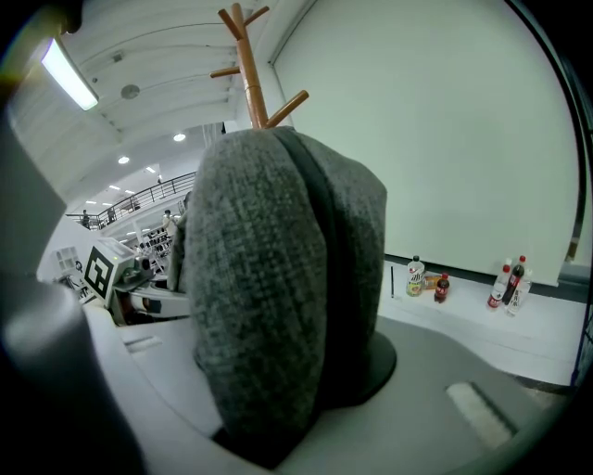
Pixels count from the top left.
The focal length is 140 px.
In this image, is the point at [296, 124] over 5.9 feet away from the camera? Yes or no? -> no
Can you see whether the point at [193, 124] or the point at [373, 142] is farther from the camera? -> the point at [193, 124]
Compute the depth of the point at [225, 111] in camera coordinates. I need it in feet. -> 5.7 feet
I'd like to know the distance between the point at [428, 255] and the point at [195, 121]. I need it in feet. -> 10.6 feet
What distance separates the point at [195, 121] from the camera? I need it in feet. -> 5.2 feet
Next, the distance between the point at [209, 120] and the point at [193, 124]. I need it in feet. -> 0.9 feet
